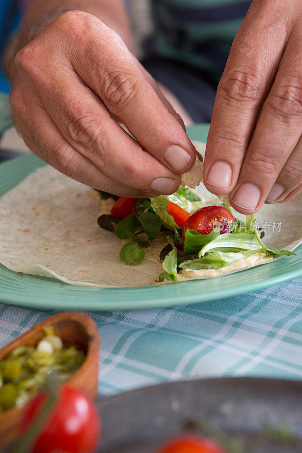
Which is closest to the camera between the spot at x=165, y=223 and the spot at x=182, y=372?
The spot at x=182, y=372.
What's the camera depth reading for the red tomato slice near x=208, y=219?
About 0.442 m.
What distance is the spot at x=241, y=157 from the camera at?
About 0.388 m.
What depth does the camera see the spot at x=189, y=252 at?
About 0.438 m.
